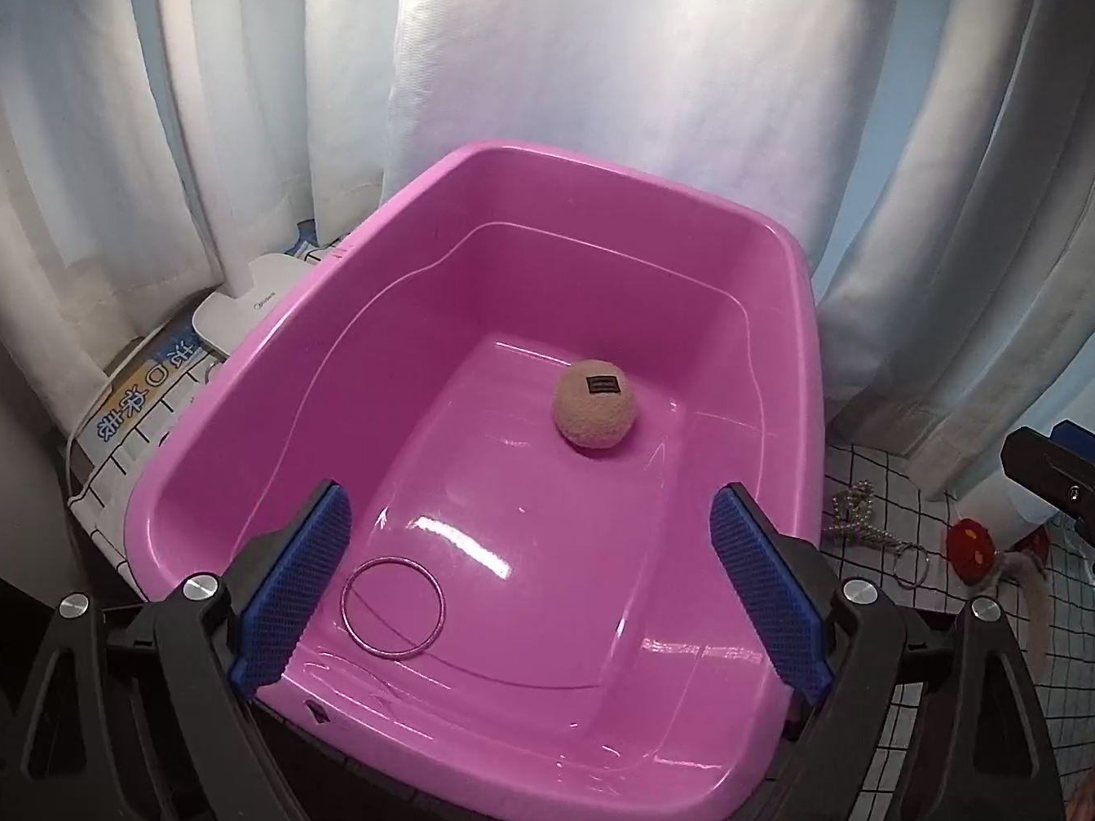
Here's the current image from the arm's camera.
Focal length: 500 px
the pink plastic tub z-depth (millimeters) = 266
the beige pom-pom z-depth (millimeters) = 376
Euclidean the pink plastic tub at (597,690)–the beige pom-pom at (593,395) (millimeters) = 214
